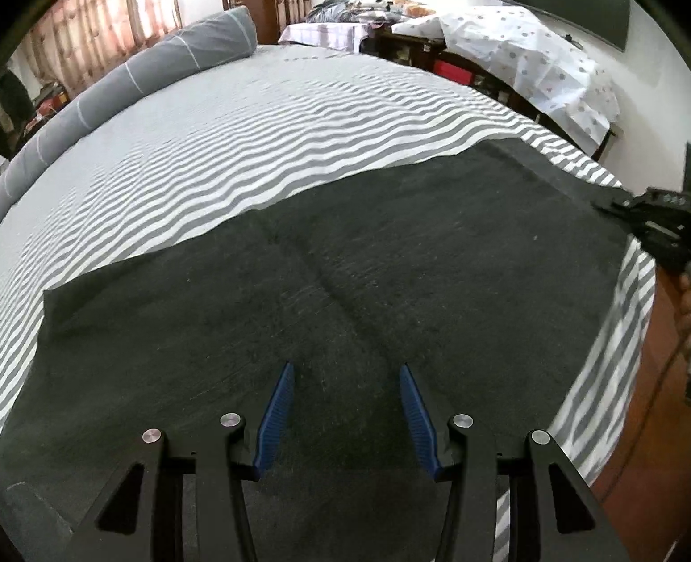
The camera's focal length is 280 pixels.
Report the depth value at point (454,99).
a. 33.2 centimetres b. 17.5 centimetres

a

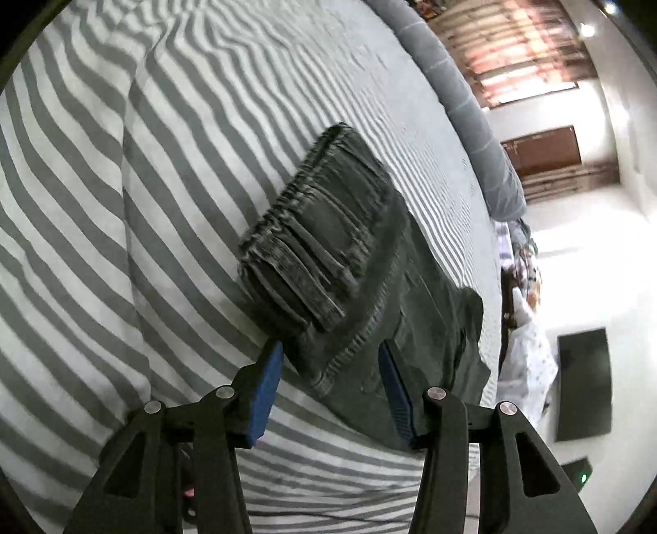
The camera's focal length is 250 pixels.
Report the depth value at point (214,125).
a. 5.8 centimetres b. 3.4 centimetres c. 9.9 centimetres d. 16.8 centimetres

c

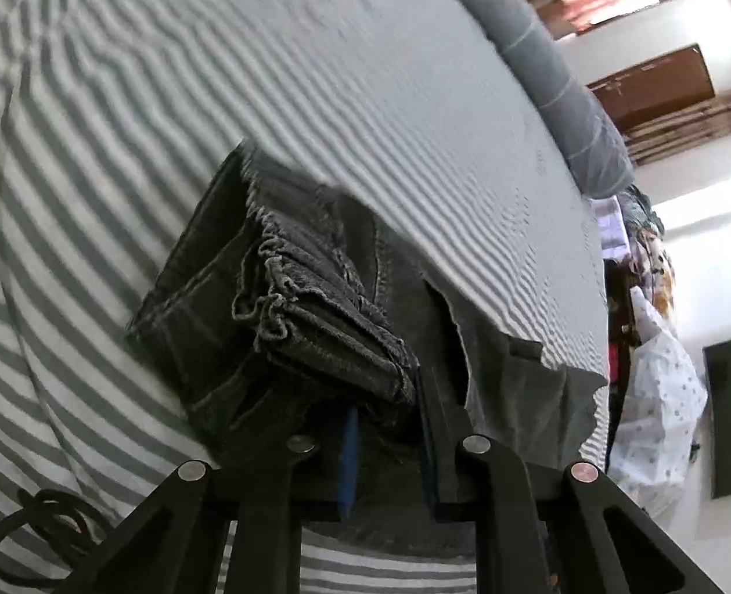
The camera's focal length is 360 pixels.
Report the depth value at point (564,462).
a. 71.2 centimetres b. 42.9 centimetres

b

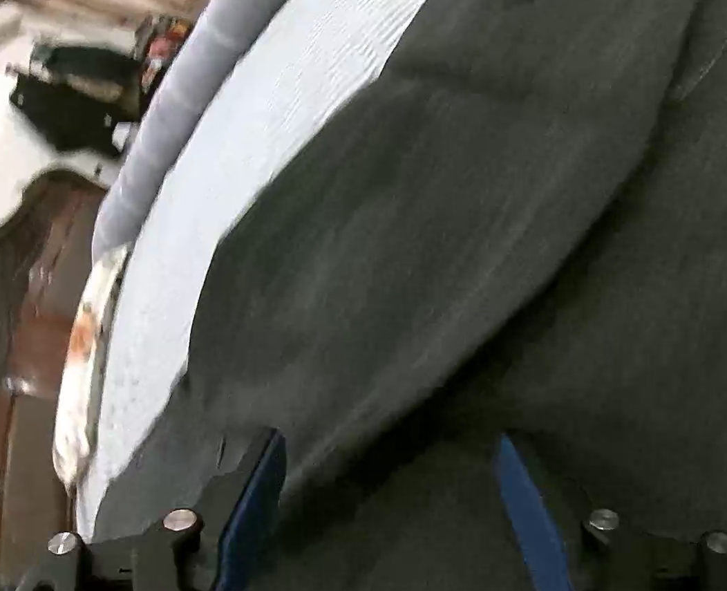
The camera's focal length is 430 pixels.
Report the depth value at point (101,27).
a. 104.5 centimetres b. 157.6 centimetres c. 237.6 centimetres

c

